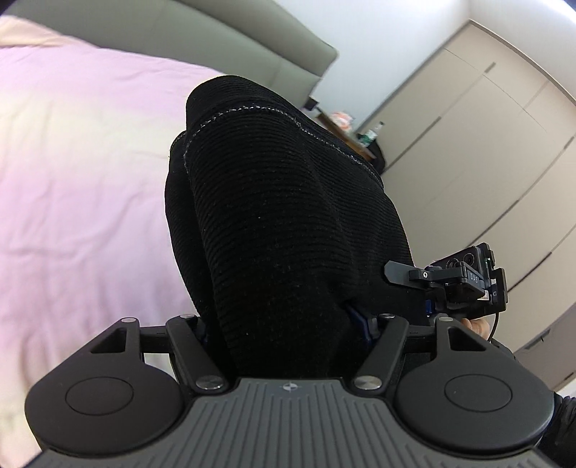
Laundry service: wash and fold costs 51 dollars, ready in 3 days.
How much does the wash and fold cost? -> 51 dollars
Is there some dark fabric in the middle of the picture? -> Yes, a large piece of dark fabric fills the middle of the picture.
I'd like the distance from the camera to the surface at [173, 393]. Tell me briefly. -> Depth: 5.2 centimetres.
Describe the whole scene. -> The camera looks into a tilted view of a bedroom, with a gripper at the bottom and a bunched black cloth with a pale stitched line in front of it. A bed with pale pink and lilac bedding and a padded headboard is on the left. Tall pale cabinet doors stand on the right, and a small surface with a few items on it is in the background.
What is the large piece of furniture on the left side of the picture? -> It is a bed.
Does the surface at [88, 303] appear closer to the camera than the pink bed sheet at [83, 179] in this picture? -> Yes
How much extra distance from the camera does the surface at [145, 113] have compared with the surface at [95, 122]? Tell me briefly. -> The gap is 10.7 centimetres.
